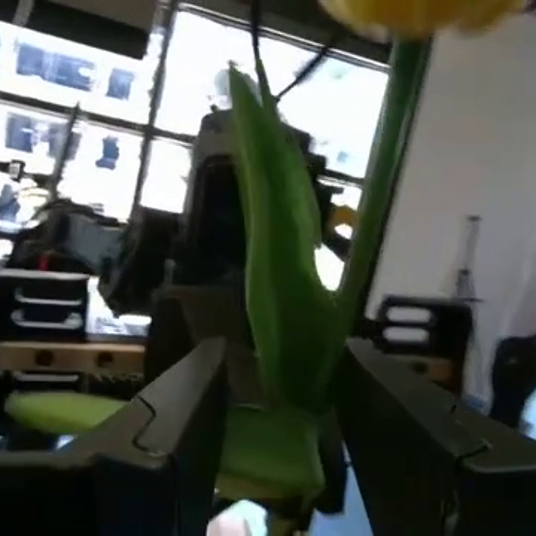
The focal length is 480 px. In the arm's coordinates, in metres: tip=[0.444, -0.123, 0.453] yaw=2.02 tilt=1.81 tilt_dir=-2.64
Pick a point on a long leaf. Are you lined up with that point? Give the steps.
Long leaf: pixel (286, 343)
Going straight down, the gripper lands at: (259, 470)
Error right in the picture ≈ 0.000 m
Error up in the picture ≈ 0.004 m
Picture right, in the arm's axes = (cos(yaw), sin(yaw)) = (cos(2.02), sin(2.02)) = (-0.434, 0.901)
Picture up, in the arm's axes = (-sin(yaw), cos(yaw)) = (-0.901, -0.434)
Move = error right × picture right + error up × picture up = 0.000 × (-0.434, 0.901) + 0.004 × (-0.901, -0.434) = (-0.004, -0.002) m
New position = tip + move = (0.444, -0.123) + (-0.004, -0.002) = (0.440, -0.125) m
Length of the move = √((-0.004)² + (-0.002)²) = 0.004 m
Lined up (within 0.02 m)? 0.004 < 0.02, so yes
